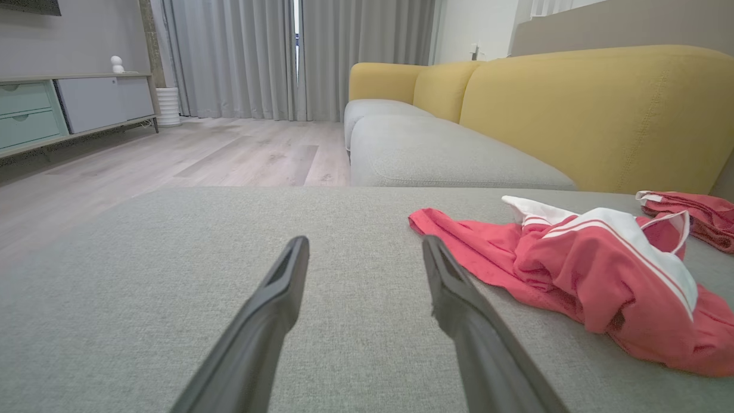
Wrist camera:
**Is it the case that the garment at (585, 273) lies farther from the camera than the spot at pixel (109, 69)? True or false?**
False.

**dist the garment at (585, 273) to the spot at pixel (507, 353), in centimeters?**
I'd say 18.7 cm.

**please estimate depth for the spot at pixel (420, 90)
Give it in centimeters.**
Around 255.4 cm.

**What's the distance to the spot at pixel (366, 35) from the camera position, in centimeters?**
The camera is 342.3 cm from the spot at pixel (366, 35).

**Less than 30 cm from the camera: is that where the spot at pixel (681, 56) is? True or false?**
False.

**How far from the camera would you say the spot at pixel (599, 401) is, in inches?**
Somewhere near 6.9 in.

